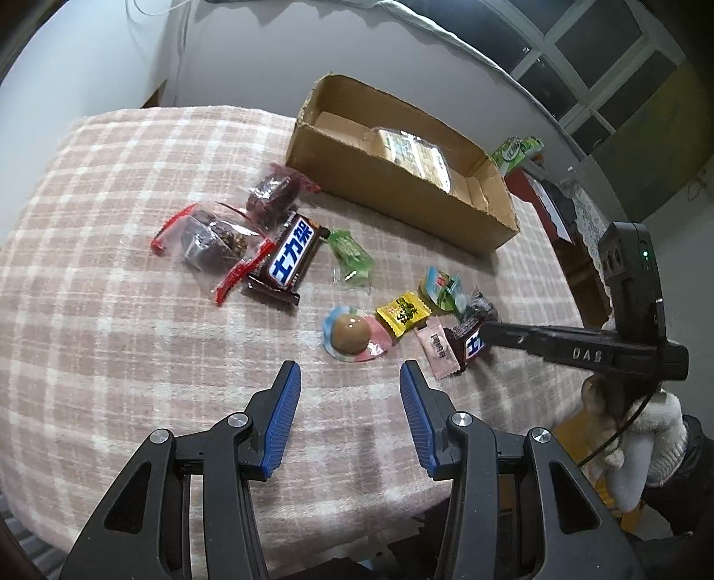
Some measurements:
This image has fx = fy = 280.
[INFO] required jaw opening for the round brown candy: 2.6 centimetres
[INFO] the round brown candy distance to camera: 18.2 centimetres
